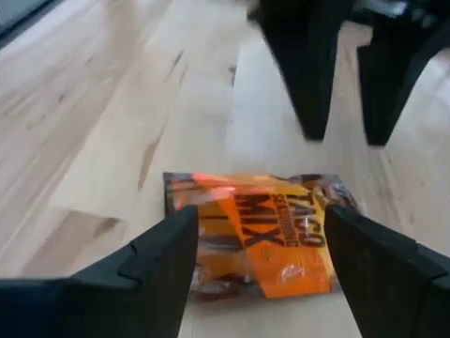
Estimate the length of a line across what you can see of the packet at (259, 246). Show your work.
Real size ≈ 6.6 cm
Opposite edges: (259, 295), (260, 175)
Size in pixels = √((260 − 259)² + (295 − 175)²) = 120 px
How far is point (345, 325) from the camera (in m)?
0.150
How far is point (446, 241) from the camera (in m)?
0.199
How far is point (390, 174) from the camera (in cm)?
23.2
